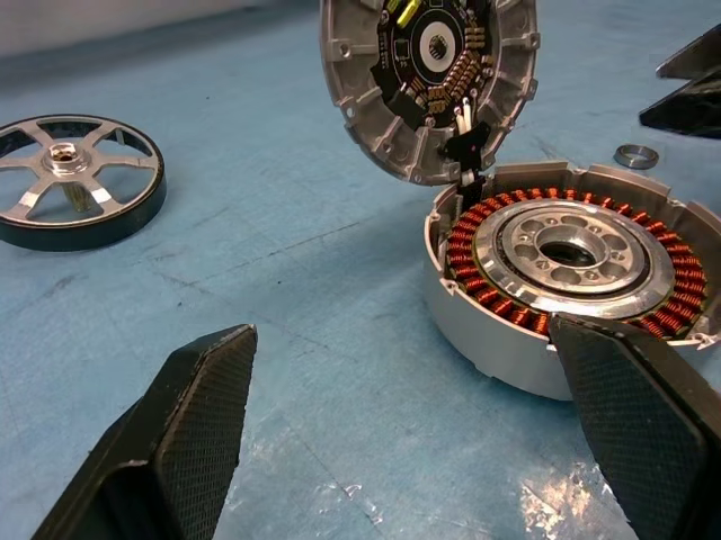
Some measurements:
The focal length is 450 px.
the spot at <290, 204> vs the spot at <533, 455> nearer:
the spot at <533, 455>
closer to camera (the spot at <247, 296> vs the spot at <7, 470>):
the spot at <7, 470>
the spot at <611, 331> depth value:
8.2 centimeters
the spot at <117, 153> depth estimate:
23.9 centimeters
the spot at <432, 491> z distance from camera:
11.8 centimeters
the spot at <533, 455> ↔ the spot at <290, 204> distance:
15.5 centimeters
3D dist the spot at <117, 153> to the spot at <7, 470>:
17.1 centimeters
